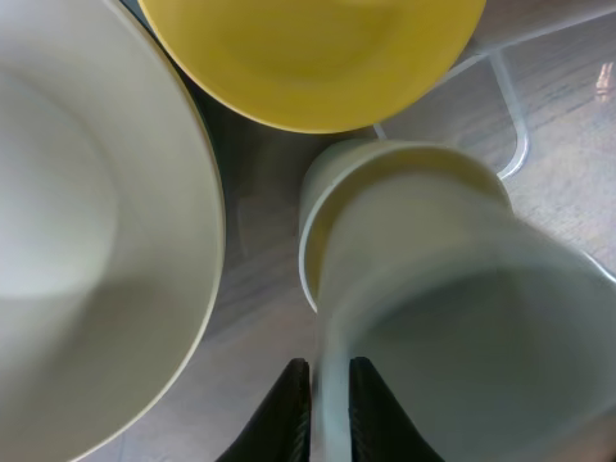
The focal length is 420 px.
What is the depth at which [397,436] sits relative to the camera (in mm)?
60

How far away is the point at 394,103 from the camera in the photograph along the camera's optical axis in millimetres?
149

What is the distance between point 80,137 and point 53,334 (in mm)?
91

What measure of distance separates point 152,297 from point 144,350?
0.023 metres

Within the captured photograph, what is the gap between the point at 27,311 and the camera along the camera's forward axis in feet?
0.641

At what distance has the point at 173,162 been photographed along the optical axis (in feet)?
0.537

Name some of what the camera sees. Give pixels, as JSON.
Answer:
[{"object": "pale cup", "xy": [461, 308]}]

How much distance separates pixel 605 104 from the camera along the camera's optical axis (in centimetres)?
23.3

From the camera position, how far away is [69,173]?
0.183m

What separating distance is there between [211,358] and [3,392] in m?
0.099

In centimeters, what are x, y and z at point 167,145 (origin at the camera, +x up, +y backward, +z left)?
(3.2, -16.1, 5.3)

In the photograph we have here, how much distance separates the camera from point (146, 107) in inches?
6.15

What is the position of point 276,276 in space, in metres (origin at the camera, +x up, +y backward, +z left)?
(-0.026, -0.241, 0.017)

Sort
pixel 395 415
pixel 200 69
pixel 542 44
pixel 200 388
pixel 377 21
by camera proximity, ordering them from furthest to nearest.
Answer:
pixel 200 388 → pixel 542 44 → pixel 377 21 → pixel 200 69 → pixel 395 415

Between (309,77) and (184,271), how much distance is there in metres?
0.096

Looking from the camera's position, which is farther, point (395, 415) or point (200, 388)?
point (200, 388)

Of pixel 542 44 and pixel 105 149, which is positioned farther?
pixel 542 44

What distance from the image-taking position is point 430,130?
22.4cm
